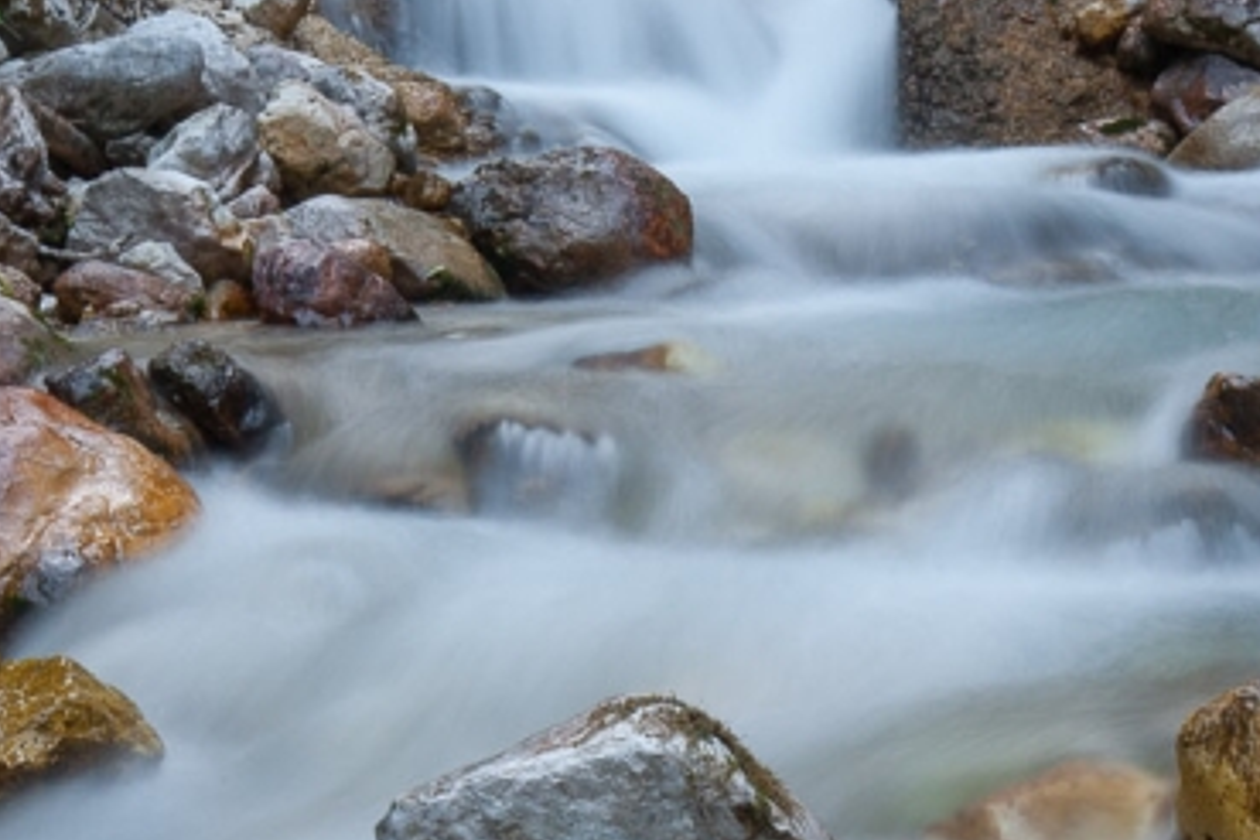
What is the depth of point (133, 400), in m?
4.523
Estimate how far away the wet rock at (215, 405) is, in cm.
474.2
